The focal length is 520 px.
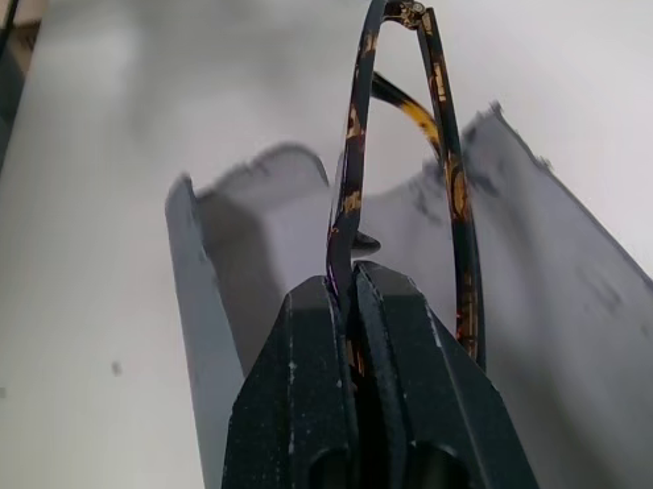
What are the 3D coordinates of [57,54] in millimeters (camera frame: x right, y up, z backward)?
(-162, 115, -305)

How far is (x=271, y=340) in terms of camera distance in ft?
0.242

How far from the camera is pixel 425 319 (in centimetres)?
7.4

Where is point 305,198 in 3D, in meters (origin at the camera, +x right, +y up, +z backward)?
(-0.008, 0.017, -0.195)

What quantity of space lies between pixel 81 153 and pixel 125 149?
0.077ft

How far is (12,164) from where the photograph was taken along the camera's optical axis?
240 mm

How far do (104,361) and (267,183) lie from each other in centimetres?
8.7

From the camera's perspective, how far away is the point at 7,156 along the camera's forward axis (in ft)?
0.803

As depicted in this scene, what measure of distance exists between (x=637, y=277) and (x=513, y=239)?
0.034 m

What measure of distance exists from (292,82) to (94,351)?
15.8 centimetres

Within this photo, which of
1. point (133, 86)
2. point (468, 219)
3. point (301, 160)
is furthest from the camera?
point (133, 86)

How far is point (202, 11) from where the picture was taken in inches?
12.62

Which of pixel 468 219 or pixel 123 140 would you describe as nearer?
pixel 468 219

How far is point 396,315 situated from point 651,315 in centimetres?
10.0

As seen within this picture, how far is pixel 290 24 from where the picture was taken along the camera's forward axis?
29.9cm

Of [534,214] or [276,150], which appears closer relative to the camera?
[534,214]

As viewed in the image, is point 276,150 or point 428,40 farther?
point 276,150

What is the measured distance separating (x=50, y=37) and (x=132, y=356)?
0.256 meters

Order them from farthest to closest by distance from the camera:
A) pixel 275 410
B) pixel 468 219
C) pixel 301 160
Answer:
pixel 301 160
pixel 468 219
pixel 275 410

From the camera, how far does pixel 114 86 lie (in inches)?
10.81

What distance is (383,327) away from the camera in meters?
0.072

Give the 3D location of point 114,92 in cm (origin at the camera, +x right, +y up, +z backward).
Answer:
(-11.2, 8.1, -27.1)

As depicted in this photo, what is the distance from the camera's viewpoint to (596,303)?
14.4 centimetres
